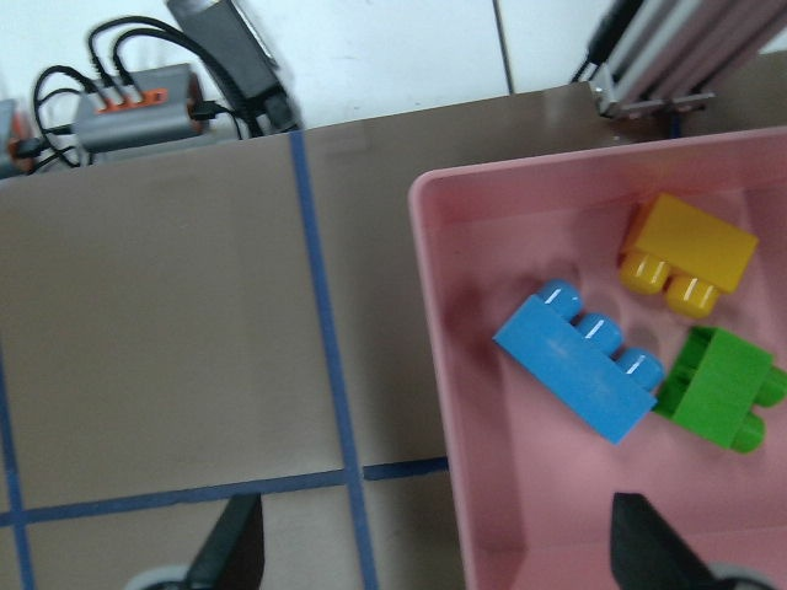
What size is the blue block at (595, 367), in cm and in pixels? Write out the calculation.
Real span: about 9.6 cm
Edge pixels: (524, 304), (646, 412)
Span in the image = sqrt((646 - 524)^2 + (412 - 304)^2) = 163 px
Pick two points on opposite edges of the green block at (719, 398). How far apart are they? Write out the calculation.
Real span: about 6.2 cm
Edge pixels: (701, 436), (747, 343)
Span in the image = sqrt((747 - 701)^2 + (436 - 343)^2) = 104 px
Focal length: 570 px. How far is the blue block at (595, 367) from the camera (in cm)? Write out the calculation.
Depth = focal length * real span / span in the image = 570 * 9.6 / 163 = 33.6 cm
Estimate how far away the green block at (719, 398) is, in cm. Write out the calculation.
Depth = focal length * real span / span in the image = 570 * 6.2 / 104 = 34.0 cm
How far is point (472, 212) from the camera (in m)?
0.357
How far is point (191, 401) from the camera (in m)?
0.395
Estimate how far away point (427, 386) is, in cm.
38.4
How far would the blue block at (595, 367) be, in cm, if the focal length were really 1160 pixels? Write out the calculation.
Depth = focal length * real span / span in the image = 1160 * 9.6 / 163 = 68.3 cm
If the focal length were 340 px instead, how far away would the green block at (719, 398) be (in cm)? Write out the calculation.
Depth = focal length * real span / span in the image = 340 * 6.2 / 104 = 20.3 cm
